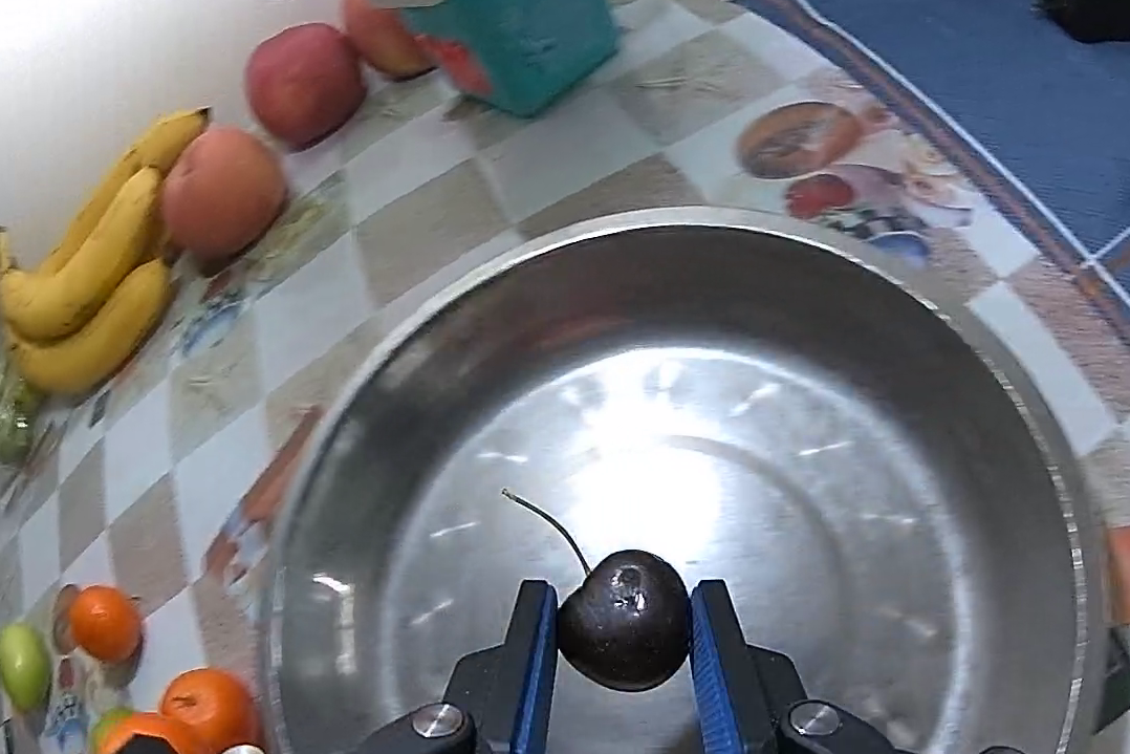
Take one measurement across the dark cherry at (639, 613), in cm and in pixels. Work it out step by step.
True size ≈ 2.8 cm
Endpoints: (586, 676), (675, 571)
Size in the image = √((675 − 586)² + (676 − 571)²) = 138 px
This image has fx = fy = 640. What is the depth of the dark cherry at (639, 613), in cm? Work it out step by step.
Distance from the camera = focal length × true size ÷ size in the image = 640 × 2.8 ÷ 138 = 13.0 cm
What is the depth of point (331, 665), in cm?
18.3
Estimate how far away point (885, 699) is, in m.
0.149
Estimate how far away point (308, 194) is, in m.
0.307
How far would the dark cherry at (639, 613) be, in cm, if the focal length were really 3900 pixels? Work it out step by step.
Distance from the camera = focal length × true size ÷ size in the image = 3900 × 2.8 ÷ 138 = 79.1 cm
